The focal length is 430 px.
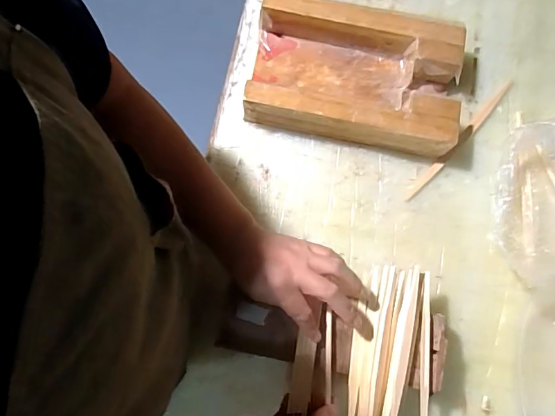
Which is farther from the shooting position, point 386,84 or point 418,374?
point 386,84

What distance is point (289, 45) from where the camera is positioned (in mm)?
604

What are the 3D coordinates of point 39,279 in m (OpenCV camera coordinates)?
(-0.114, 0.034, 0.207)

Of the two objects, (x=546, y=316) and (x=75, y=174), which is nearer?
(x=75, y=174)

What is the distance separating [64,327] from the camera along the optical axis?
0.709 ft

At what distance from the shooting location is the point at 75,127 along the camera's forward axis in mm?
237

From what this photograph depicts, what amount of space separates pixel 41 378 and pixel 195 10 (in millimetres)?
2068

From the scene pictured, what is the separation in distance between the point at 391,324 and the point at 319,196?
180 millimetres

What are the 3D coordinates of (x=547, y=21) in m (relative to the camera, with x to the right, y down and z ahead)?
(0.400, -0.277, 0.631)

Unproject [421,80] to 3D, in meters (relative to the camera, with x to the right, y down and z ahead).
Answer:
(0.200, -0.177, 0.592)

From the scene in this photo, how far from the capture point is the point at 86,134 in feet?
0.794

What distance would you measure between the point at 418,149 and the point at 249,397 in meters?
0.376

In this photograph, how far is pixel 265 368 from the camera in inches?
19.88

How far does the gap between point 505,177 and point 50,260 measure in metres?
0.509

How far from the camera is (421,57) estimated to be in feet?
1.819

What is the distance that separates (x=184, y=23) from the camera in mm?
2051

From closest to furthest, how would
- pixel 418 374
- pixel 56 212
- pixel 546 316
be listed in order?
1. pixel 56 212
2. pixel 418 374
3. pixel 546 316

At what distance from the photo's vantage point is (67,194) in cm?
21.7

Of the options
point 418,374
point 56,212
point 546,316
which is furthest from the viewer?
point 546,316

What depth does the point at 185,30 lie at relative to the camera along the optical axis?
2064 millimetres

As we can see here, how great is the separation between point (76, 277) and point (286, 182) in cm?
36.3

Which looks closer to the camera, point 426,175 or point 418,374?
point 418,374

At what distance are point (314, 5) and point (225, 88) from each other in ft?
0.533
